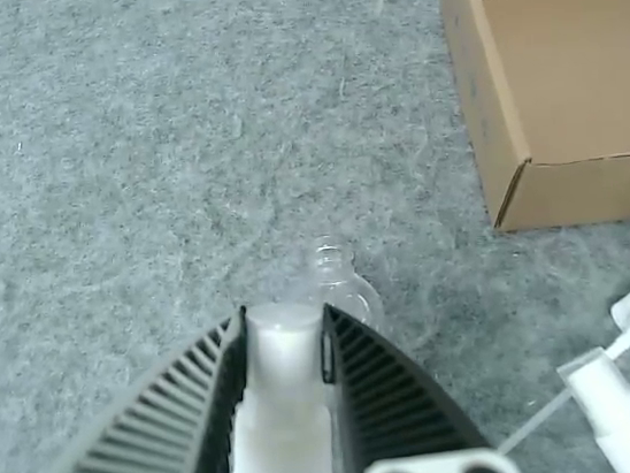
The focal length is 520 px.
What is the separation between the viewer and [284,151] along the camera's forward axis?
29.6 cm

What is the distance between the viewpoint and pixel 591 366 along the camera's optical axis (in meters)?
0.18

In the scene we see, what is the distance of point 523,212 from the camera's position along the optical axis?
23.4 centimetres

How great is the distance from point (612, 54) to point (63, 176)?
1.093 feet

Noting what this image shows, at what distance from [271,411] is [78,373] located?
0.17 metres

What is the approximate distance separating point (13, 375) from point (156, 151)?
0.14 m

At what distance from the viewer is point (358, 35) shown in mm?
334

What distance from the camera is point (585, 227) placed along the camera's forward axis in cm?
24.6

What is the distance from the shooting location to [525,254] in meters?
0.24

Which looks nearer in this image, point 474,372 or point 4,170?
point 474,372

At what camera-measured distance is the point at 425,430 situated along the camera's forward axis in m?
0.09

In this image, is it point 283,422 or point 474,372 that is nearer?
point 283,422

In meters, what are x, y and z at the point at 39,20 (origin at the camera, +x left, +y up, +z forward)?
(0.204, 0.160, 0.385)

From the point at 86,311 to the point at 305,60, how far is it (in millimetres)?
197

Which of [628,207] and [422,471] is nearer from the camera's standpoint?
[422,471]

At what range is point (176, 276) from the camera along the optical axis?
27.2 centimetres

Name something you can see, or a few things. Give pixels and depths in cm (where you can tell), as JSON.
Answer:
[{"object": "clear bottle", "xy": [351, 295]}, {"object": "cardboard box", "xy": [545, 99], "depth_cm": 29.6}]

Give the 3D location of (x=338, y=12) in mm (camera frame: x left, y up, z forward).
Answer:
(-16, 148, 346)
